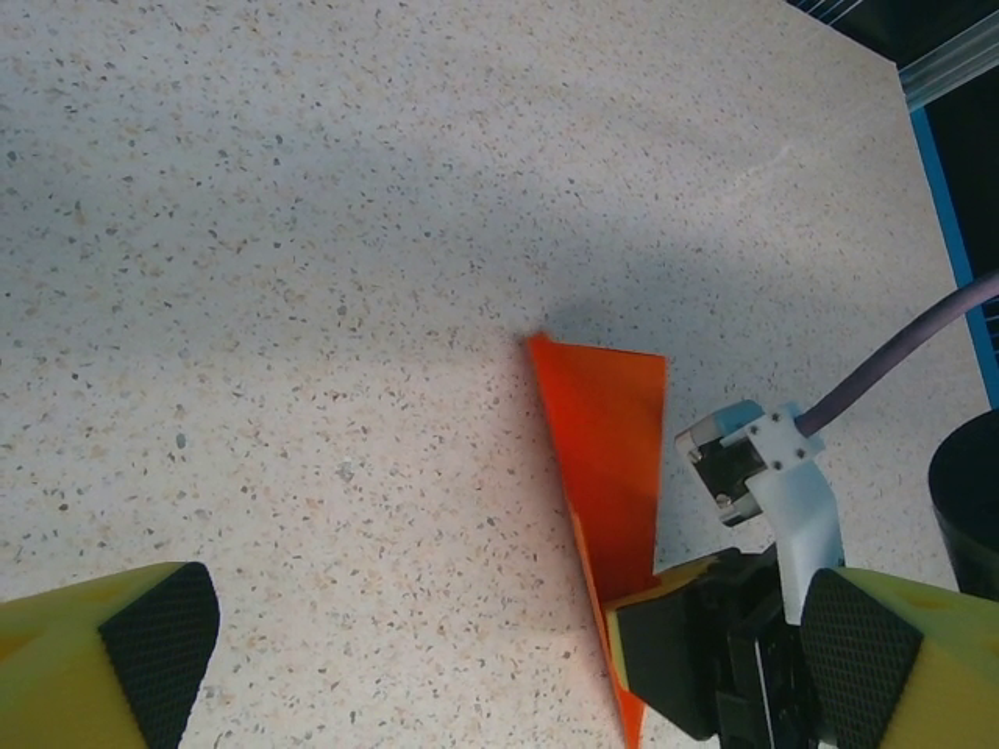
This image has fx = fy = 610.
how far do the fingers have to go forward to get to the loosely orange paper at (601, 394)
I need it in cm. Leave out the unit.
21.4
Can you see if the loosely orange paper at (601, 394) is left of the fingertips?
No.
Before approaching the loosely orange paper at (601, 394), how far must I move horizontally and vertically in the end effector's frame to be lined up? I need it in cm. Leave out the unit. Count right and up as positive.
4.9, -8.2
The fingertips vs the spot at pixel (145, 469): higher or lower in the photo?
Lower.
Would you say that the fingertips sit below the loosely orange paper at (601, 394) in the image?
Yes.
